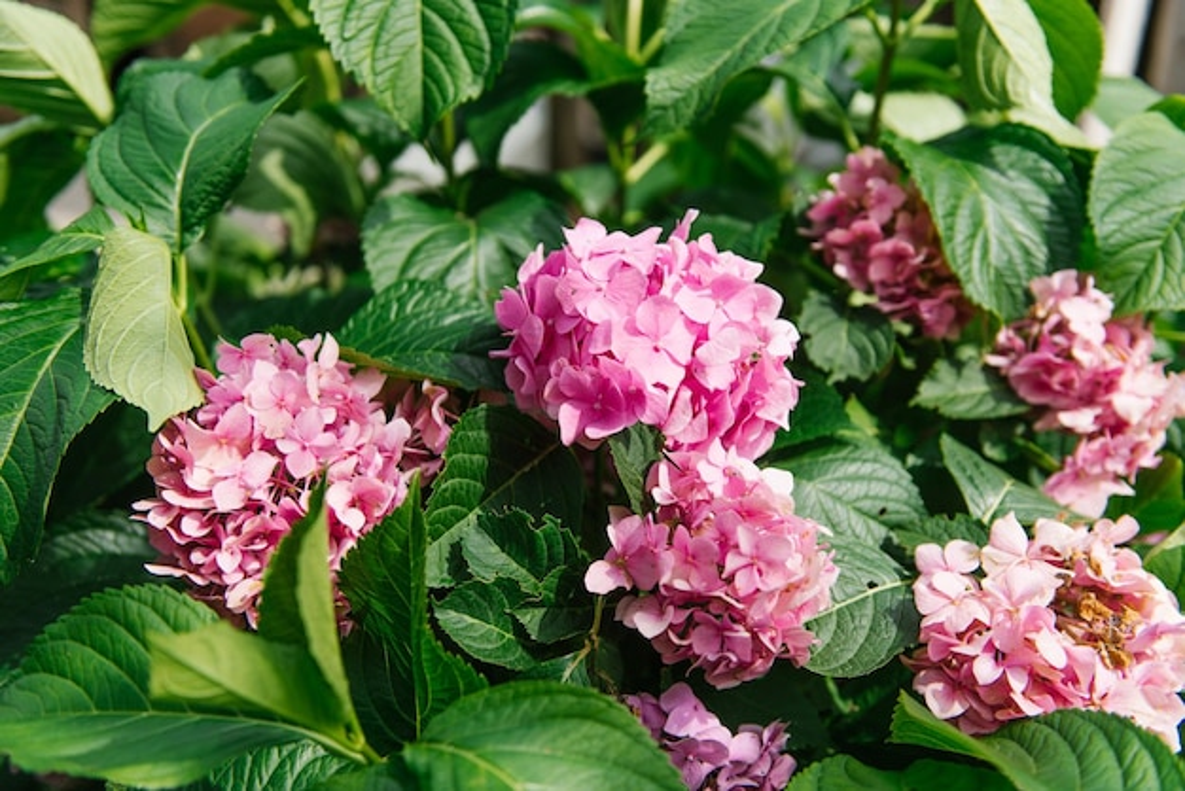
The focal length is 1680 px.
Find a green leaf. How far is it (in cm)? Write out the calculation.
Location: (398, 631)
Edge pixels: (385, 519), (411, 740)
Size in pixels = √((411 − 385)² + (740 − 519)²) = 223 px
Real size ≈ 10.0 cm
Depth = focal length × real size ÷ size in pixels = 1680 × 10.0 ÷ 223 = 75.3 cm
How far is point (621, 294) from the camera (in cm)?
78.0
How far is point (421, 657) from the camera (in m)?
0.74
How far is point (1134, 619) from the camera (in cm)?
78.8
